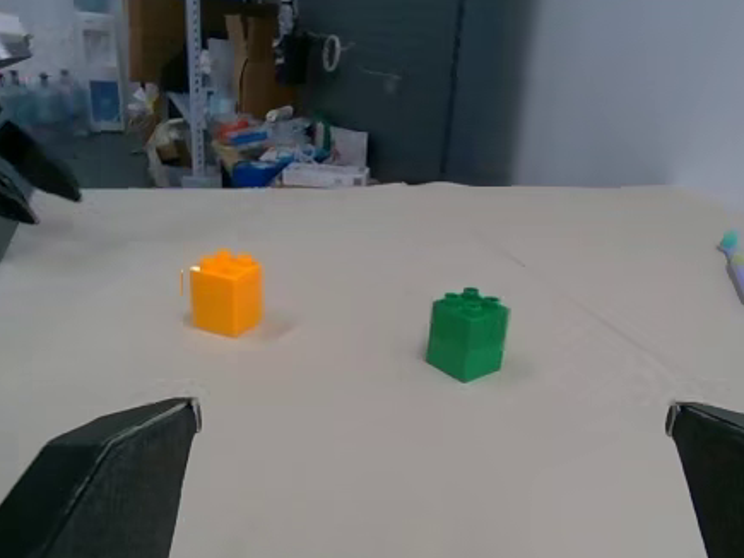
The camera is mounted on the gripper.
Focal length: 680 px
### If the image were rotated 90 degrees counterclockwise, would the green cube seen at [467, 331] be above or below the yellow-orange cube seen at [224, 283]?
(a) below (b) above
(b)

### Would the green cube seen at [467, 331] have to move leftward in the image to sit directly above or below the yellow-orange cube seen at [224, 283]?
(a) yes (b) no
(a)

